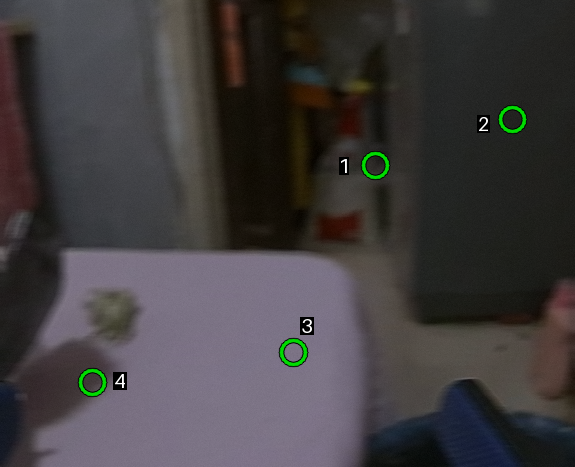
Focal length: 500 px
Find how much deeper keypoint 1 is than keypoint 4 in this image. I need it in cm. around 130.6 cm
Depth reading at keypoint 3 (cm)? around 28.0 cm
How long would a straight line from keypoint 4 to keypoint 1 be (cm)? around 139.5 cm
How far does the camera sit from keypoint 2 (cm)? around 94.1 cm
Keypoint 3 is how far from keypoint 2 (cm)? around 86.1 cm
